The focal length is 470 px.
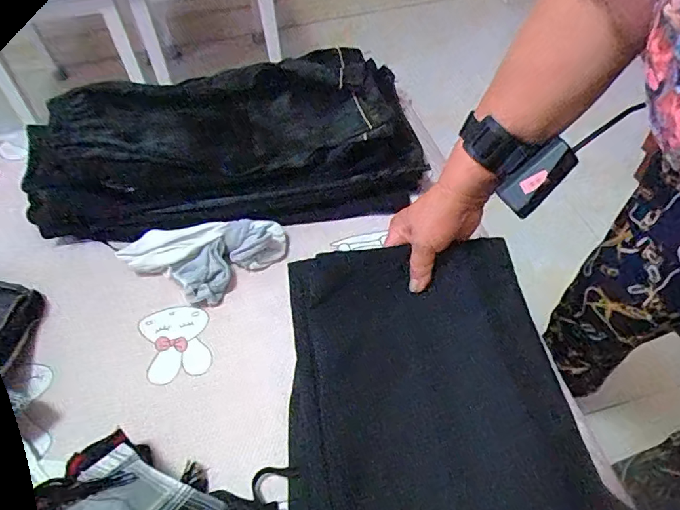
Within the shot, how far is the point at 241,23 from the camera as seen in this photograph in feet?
7.566

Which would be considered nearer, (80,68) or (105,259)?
(105,259)

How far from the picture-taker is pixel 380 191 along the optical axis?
64.2 centimetres

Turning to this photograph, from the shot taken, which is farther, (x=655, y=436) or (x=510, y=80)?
(x=655, y=436)

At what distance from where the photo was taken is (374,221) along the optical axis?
63.3 cm

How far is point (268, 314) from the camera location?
55.8cm

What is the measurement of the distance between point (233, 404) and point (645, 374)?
2.798 feet

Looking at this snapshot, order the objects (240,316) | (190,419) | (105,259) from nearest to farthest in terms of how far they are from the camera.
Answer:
(190,419) → (240,316) → (105,259)

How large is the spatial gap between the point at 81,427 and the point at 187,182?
30.6 cm

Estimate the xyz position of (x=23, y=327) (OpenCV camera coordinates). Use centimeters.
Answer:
(-35.8, 8.2, 53.6)

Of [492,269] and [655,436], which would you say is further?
[655,436]

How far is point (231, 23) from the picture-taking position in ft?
7.242

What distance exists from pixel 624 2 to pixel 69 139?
620 mm

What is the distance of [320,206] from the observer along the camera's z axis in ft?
2.077

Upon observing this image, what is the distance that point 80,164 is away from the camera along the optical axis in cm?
59.0

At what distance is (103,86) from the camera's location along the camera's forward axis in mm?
704

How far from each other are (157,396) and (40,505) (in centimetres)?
17.1

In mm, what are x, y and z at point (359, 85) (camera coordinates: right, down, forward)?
(30, -267, 744)

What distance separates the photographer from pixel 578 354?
0.690m

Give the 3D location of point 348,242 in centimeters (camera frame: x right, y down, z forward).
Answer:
(1.1, -1.6, 61.4)

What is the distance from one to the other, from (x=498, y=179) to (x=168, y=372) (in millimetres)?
397

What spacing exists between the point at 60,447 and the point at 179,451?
122 mm

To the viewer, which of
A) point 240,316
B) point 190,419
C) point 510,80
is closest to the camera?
point 510,80
